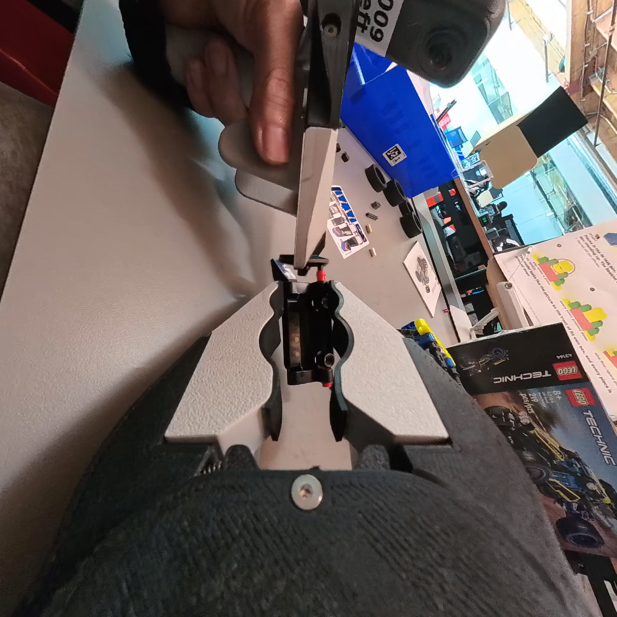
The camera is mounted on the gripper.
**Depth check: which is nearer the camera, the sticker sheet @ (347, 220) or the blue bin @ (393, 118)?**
The sticker sheet.

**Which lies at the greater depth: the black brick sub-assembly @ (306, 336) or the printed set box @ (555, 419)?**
The printed set box.

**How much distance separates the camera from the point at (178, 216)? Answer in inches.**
~5.6 inches.

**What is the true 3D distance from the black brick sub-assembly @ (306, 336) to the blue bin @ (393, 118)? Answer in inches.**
~17.3 inches.

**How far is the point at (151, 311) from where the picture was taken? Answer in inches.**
~4.5 inches.

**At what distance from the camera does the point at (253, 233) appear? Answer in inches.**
~7.1 inches.

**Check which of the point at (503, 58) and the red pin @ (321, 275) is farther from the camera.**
The point at (503, 58).

